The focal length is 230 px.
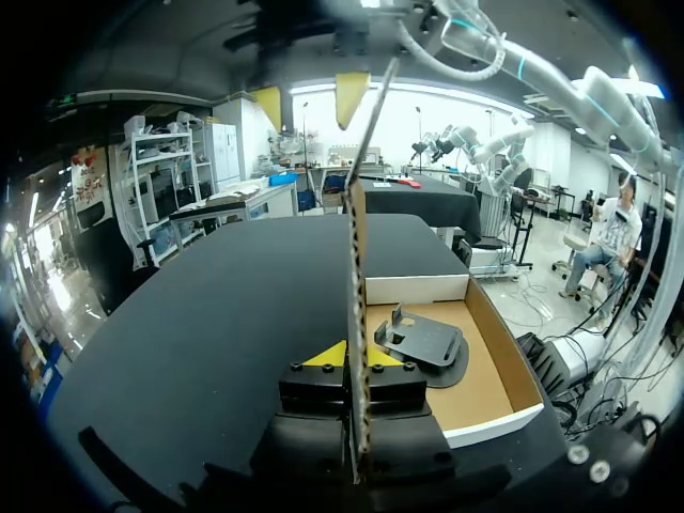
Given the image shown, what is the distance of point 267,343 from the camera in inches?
9.41

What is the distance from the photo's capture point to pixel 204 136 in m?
2.616

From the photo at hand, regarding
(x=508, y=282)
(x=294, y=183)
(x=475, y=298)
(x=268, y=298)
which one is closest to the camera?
(x=475, y=298)

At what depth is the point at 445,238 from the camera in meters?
1.305

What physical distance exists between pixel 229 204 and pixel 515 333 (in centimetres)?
198.5

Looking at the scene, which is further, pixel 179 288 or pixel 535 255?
pixel 535 255

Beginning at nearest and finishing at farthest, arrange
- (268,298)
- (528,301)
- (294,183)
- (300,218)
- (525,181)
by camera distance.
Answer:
(268,298) < (300,218) < (528,301) < (294,183) < (525,181)

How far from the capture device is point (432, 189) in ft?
3.807

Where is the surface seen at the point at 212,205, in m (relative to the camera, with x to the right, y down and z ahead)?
(-0.925, -0.388, 1.247)

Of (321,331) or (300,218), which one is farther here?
(300,218)

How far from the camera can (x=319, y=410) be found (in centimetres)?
6.6

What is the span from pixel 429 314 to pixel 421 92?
4867 mm

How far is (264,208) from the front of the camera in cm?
354.6

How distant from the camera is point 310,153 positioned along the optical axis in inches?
161.49

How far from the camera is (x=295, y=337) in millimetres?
250

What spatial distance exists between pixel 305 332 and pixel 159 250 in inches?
115.94

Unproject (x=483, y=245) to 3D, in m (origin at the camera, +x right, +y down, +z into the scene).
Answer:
(1.008, -0.146, 1.515)

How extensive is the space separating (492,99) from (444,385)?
201.57 inches

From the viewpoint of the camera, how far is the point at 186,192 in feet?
8.168

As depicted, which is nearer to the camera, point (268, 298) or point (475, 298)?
point (475, 298)

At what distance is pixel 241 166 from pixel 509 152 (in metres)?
4.292

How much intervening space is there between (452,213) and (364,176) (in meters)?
0.841

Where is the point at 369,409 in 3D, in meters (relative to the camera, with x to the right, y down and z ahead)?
(0.006, 0.047, 0.062)
